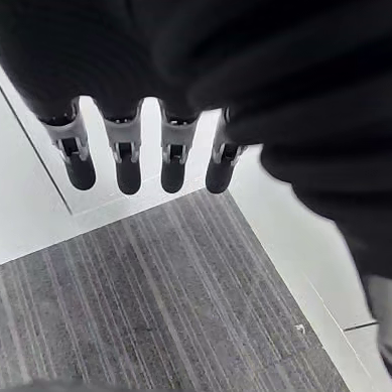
Operator: Give me the range from the camera to pixel x=71, y=169. Round it.
Robot: 0.14 m
Operator: What distance separates pixel x=38, y=356 from the camera? Round it.
Robot: 0.58 m
Operator: Please report the distance between the lens and pixel x=339, y=246. Round it.
Robot: 0.46 m
Operator: For pixel x=50, y=208 and pixel x=313, y=230, whose distance to the camera is larger?
Robot: pixel x=50, y=208
Operator: Work out which of pixel x=269, y=390 and pixel x=202, y=91 is closer to the camera.
Robot: pixel x=202, y=91
Operator: Please compute the straight-line distance between pixel x=50, y=208 and pixel x=71, y=169. Round it.
Robot: 0.51 m
